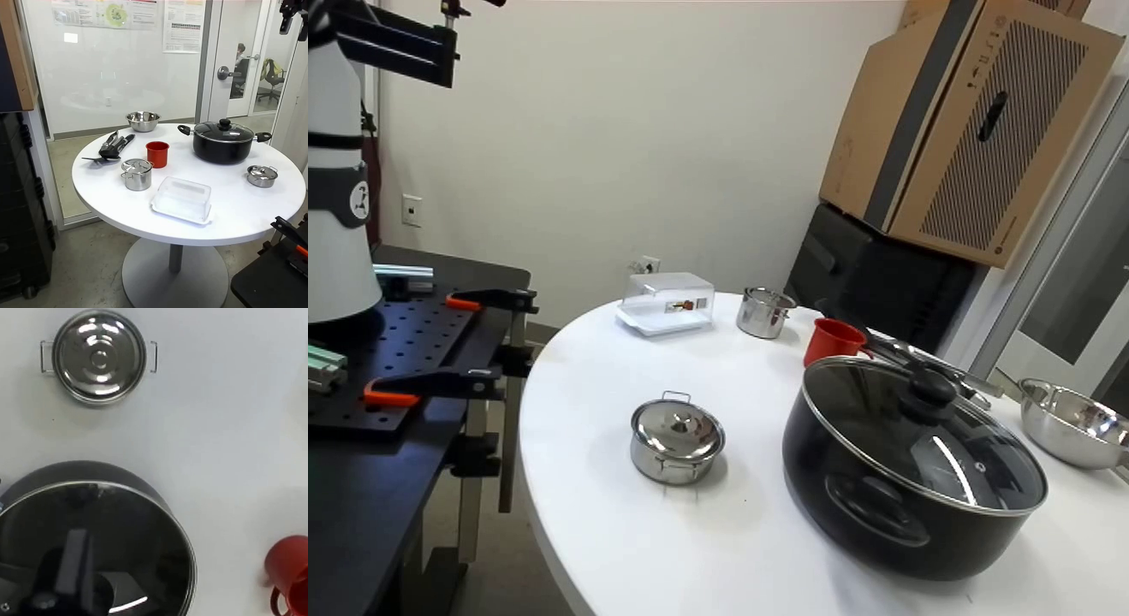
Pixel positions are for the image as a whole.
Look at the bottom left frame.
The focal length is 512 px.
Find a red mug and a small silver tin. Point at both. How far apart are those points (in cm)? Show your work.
Red mug: at (302, 579), depth ~ 66.5 cm
Small silver tin: at (98, 359), depth ~ 55.0 cm
Offset in the image plane ~ 36.2 cm
Depth offset = 66.5 - 55.0 = 11.5 cm
Distance = sqrt(offset in the image plane**2 + depth offset**2) = sqrt(36.2**2 + 11.5**2) = 38.0 cm
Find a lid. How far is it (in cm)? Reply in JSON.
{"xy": [113, 527], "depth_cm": 60.9}
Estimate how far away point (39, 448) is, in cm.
60.9
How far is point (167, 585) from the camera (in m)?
0.618
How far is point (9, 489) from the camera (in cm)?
60.5
